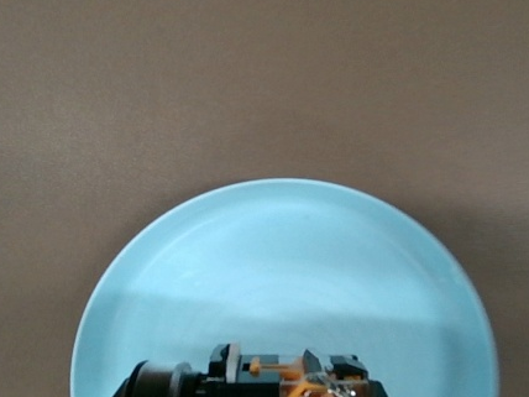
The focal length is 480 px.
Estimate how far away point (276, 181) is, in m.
0.200
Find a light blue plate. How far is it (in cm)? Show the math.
Pixel: (286, 266)
Edge pixels: (94, 292), (490, 332)
Size in the image = sqrt((490 - 94)**2 + (332 - 292)**2) = 398 px
Real size ~ 17.0 cm
Depth = focal length * real size / size in the image = 480 * 17.0 / 398 = 20.5 cm
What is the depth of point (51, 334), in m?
0.220
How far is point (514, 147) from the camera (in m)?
0.218
